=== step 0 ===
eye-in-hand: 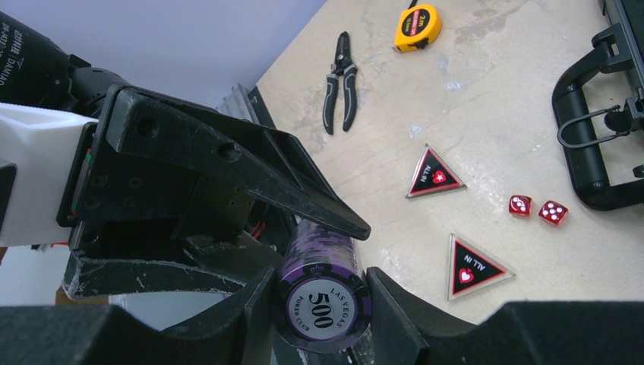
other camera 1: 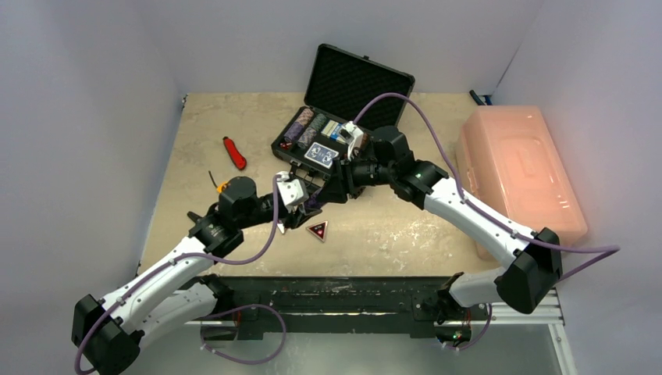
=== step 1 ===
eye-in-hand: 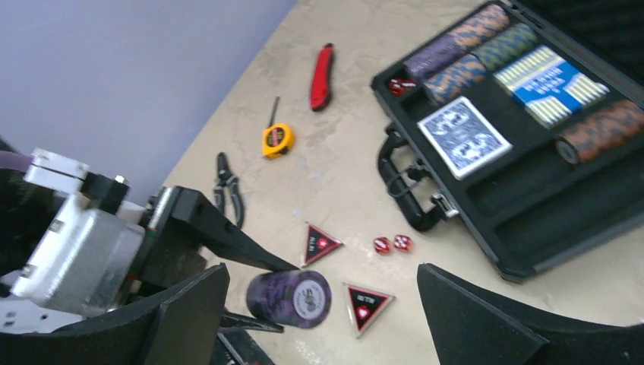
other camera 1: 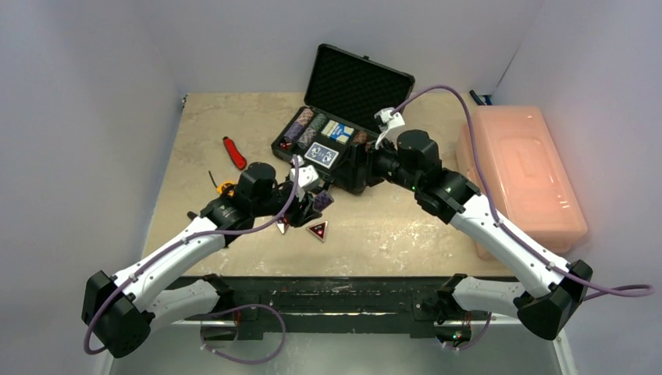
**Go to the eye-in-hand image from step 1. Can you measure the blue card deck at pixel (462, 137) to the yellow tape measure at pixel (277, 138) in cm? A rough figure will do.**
Roughly 31 centimeters in a straight line.

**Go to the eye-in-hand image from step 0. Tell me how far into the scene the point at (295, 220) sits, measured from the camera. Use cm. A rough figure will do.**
51 centimeters from the camera.

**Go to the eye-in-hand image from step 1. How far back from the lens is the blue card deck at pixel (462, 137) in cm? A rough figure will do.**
The camera is 39 centimeters from the blue card deck at pixel (462, 137).

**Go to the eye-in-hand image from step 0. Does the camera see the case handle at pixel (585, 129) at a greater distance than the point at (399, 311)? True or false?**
true

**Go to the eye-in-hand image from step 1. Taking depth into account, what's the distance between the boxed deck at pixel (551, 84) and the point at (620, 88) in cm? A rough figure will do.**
Looks like 6 centimeters.

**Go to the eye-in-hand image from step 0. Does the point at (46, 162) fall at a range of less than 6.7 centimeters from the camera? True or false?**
false

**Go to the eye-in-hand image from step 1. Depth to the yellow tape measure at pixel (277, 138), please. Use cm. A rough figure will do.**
Roughly 58 centimeters from the viewpoint.

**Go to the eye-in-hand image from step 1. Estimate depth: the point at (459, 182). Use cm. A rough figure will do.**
Close to 38 centimeters.

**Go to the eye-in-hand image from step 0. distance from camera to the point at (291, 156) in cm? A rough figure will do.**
I'd estimate 20 centimeters.

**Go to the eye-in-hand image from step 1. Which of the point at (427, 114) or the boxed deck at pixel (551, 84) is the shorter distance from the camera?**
It's the boxed deck at pixel (551, 84).

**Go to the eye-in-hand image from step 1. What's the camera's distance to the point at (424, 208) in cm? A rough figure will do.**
Close to 44 centimeters.

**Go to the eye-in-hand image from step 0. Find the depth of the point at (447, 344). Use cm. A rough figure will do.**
It's 5 centimeters away.

